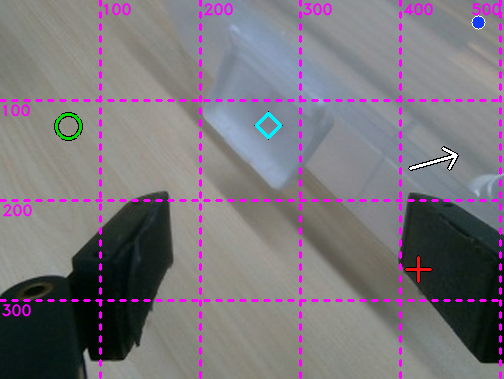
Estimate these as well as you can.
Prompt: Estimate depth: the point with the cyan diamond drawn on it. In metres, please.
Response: 0.179 meters

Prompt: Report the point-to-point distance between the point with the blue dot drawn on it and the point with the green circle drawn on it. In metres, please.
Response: 0.336 meters

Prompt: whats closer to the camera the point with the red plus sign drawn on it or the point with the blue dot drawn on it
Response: the point with the red plus sign drawn on it

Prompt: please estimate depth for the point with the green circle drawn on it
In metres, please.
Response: 0.265 meters

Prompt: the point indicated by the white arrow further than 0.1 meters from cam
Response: yes

